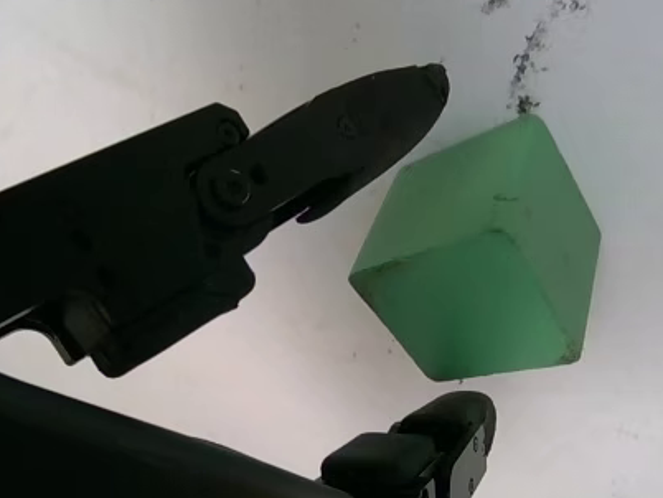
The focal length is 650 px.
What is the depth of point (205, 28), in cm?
19.2
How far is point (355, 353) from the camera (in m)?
0.291
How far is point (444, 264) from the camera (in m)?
0.158
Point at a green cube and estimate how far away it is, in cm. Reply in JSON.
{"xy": [479, 256], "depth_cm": 15.3}
